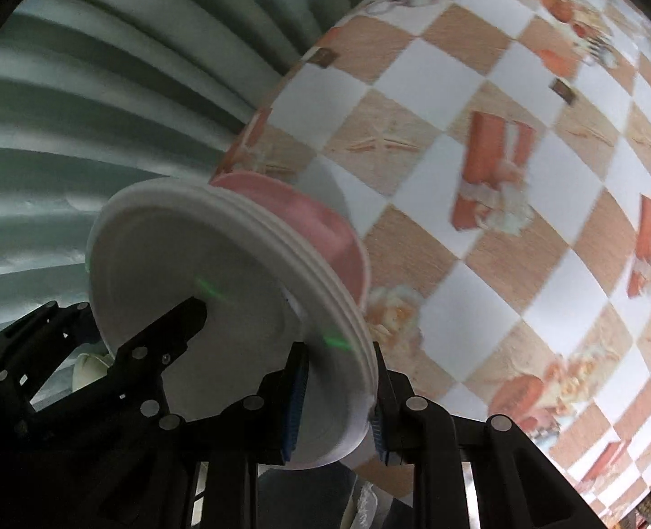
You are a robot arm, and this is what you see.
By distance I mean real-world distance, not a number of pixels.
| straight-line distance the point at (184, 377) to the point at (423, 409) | 133 mm |
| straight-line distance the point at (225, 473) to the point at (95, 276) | 123 mm |
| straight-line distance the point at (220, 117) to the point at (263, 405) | 698 mm |
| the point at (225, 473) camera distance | 45 mm |
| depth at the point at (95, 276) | 108 mm |
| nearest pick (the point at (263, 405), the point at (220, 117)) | The point at (263, 405) |
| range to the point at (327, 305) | 79 mm |
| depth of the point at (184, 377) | 138 mm |
